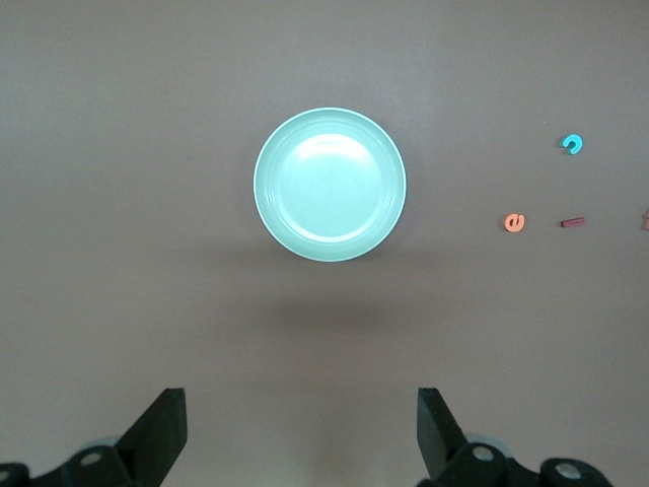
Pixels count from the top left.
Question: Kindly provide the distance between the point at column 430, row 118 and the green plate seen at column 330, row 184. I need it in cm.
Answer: 15.6 centimeters

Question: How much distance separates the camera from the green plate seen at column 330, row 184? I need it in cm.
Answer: 52.8 centimeters

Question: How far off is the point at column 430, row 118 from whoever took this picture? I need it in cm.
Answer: 51.1 centimeters

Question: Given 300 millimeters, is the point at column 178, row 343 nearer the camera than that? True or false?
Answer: False

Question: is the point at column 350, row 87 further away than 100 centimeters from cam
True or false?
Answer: False

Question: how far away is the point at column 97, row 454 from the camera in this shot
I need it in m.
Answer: 0.104 meters

